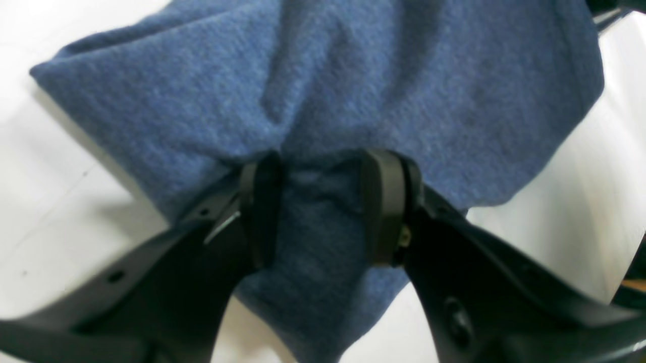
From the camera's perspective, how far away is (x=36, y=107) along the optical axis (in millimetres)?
99

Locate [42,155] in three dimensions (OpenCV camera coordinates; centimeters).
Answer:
(-10.5, -1.1, 9.9)

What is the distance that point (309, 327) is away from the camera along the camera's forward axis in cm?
10.8

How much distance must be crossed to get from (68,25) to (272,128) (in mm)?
87

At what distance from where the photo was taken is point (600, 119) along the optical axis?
0.202 meters

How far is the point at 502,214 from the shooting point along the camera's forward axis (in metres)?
0.173

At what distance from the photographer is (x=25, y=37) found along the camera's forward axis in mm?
98

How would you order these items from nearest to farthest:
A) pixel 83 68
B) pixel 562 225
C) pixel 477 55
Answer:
pixel 83 68 < pixel 477 55 < pixel 562 225

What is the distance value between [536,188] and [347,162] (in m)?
0.149

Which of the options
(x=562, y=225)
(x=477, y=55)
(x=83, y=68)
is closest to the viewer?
(x=83, y=68)

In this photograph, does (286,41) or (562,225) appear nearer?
(286,41)

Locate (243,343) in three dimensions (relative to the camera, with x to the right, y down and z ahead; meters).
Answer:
(-0.037, 0.070, 0.120)

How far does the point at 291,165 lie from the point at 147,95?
5.7 centimetres

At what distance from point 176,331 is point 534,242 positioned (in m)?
0.207

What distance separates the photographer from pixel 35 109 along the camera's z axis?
0.099m

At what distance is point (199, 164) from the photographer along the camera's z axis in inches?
4.04

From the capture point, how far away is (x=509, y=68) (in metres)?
0.133

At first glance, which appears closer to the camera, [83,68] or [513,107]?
[83,68]

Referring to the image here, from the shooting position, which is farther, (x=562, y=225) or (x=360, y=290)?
(x=562, y=225)

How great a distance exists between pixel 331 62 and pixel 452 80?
0.186 ft

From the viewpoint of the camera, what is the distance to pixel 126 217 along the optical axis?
0.106 m

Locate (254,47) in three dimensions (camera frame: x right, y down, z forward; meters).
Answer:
(-0.029, -0.054, 0.108)

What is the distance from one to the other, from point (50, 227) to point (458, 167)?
0.545ft
